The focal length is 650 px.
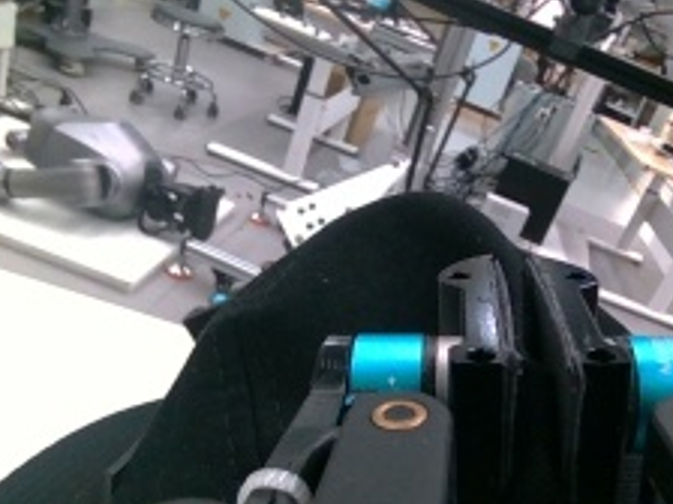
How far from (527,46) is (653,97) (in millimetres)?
213

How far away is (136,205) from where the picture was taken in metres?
2.139

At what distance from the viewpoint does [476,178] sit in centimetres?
324.9

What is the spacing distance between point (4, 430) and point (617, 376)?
517 millimetres

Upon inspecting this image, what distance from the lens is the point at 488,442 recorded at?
0.081m

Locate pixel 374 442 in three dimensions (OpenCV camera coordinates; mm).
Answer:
(4, 19, 66)

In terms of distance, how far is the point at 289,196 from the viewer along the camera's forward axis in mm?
2885

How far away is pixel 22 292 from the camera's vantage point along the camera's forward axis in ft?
2.165

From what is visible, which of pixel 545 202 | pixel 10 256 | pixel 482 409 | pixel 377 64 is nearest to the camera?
pixel 482 409

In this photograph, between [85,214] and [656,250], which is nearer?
[85,214]

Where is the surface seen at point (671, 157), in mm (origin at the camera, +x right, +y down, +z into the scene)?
(1533, -441, 2799)

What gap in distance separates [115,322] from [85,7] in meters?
3.596

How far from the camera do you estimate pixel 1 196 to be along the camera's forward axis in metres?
2.025

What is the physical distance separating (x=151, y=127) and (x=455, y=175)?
1.444m

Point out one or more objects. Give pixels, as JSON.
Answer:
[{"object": "black hat", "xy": [325, 295]}]

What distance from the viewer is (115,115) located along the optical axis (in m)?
3.131

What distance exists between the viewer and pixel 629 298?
307.7 cm
